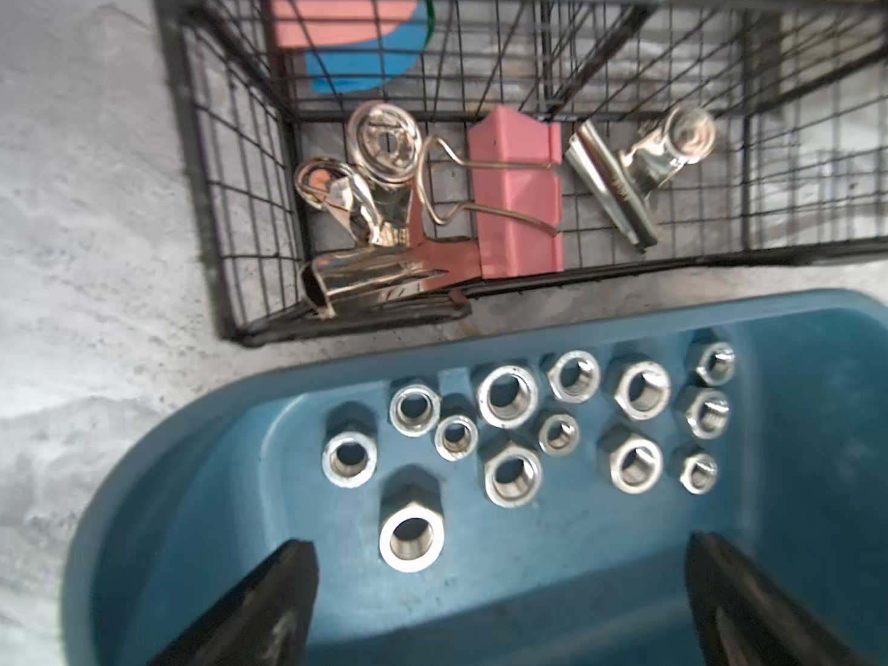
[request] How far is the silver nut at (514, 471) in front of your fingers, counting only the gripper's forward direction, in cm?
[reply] 6.1
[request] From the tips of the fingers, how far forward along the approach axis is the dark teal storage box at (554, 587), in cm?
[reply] 4.9
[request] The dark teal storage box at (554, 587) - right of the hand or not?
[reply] Yes
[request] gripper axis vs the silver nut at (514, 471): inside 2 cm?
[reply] No
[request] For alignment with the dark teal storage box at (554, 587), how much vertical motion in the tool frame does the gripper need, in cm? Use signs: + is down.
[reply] +9.3
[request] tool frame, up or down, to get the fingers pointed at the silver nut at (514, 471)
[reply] down
